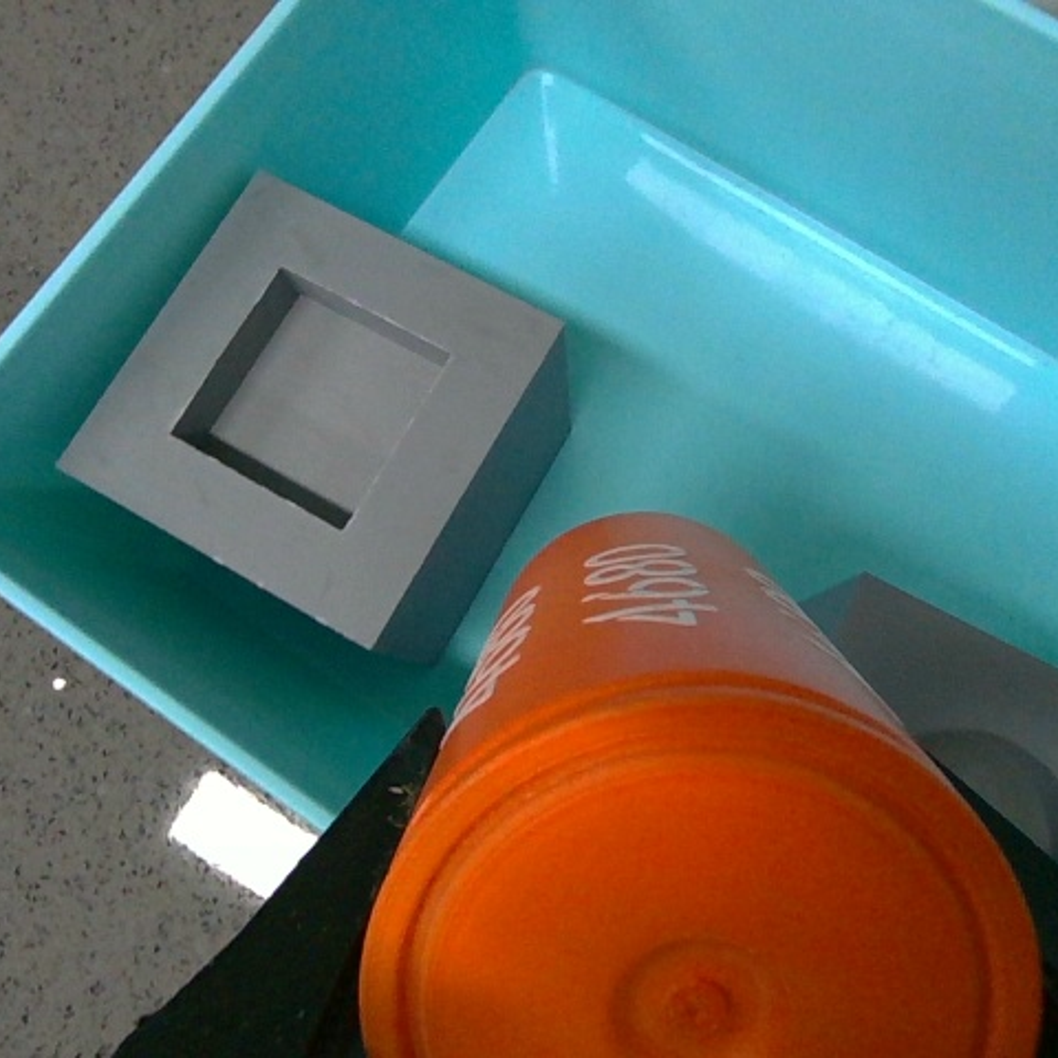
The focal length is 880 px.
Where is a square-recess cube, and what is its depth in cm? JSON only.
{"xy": [338, 413], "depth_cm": 22.2}
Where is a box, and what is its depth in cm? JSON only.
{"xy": [895, 274], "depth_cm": 29.5}
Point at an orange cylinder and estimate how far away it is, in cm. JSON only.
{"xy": [679, 847], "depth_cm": 5.8}
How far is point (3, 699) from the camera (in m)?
0.281
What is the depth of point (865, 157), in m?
0.261
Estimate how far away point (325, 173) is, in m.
0.252
